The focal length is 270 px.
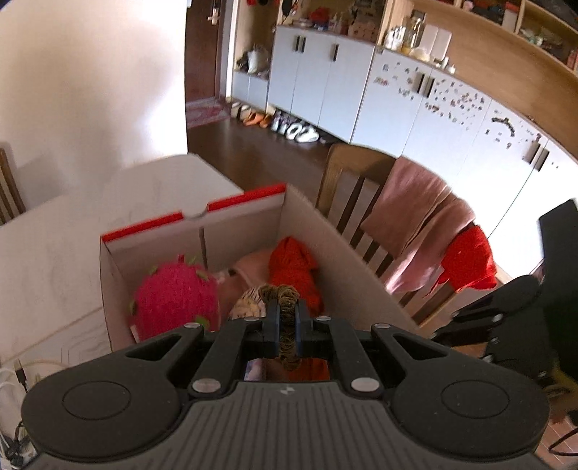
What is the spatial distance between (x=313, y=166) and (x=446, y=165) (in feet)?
3.23

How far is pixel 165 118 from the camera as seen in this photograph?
1041 millimetres

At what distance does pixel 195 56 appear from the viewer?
218.6cm

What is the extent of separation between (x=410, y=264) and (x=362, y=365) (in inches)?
21.15

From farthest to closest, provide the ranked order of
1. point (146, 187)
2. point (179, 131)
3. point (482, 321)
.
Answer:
point (179, 131)
point (146, 187)
point (482, 321)

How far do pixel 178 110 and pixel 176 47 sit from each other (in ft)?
1.01

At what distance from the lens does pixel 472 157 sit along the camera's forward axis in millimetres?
1261

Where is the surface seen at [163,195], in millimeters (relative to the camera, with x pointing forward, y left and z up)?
(409, 204, 75)

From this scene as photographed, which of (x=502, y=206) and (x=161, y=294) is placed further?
(x=502, y=206)

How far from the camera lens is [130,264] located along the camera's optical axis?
0.774ft

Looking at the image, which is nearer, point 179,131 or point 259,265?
point 259,265

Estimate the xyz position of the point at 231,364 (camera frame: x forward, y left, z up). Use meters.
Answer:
(0.068, 0.015, -0.034)

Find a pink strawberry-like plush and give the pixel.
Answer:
(173, 296)

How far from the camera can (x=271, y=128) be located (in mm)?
2292

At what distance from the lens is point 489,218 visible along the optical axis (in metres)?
1.33

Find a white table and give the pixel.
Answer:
[54,246]

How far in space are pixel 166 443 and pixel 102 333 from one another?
0.28 metres

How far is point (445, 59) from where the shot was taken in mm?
1247

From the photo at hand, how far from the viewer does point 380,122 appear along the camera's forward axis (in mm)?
1628
